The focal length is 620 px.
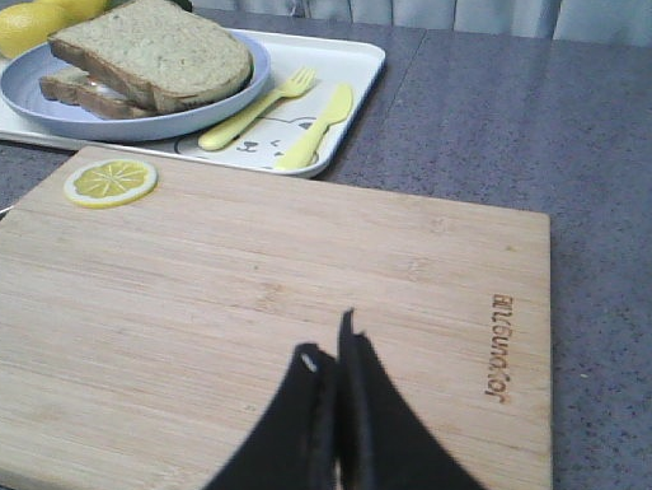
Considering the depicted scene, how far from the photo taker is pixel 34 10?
1.937 feet

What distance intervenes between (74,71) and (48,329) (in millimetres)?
296

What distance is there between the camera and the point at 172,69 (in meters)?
0.47

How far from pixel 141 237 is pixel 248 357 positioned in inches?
4.64

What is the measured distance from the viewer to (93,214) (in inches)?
15.26

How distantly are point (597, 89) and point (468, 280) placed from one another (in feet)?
1.09

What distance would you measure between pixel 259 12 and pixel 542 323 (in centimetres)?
58.5

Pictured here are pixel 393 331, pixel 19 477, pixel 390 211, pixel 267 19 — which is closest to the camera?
pixel 19 477

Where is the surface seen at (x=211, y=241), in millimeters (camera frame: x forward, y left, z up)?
(367, 67, 2)

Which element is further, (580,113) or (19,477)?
(580,113)

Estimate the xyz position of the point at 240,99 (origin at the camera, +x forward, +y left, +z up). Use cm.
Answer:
(48.5, 6.7, 11.3)

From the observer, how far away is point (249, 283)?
0.34 meters

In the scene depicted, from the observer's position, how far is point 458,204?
15.60 inches

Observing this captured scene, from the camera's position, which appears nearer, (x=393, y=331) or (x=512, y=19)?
(x=393, y=331)

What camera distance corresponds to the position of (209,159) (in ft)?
1.45

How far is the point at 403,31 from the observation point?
700 millimetres

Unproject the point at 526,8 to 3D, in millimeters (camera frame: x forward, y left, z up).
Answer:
(684, -221, 260)

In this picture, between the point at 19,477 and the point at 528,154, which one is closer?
the point at 19,477

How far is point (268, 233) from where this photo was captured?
373 mm

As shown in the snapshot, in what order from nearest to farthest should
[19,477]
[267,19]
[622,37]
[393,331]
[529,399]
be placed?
[19,477] < [529,399] < [393,331] < [622,37] < [267,19]

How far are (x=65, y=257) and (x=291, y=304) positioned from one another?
135 mm

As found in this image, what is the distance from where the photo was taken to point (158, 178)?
1.376ft

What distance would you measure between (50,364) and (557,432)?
233 millimetres
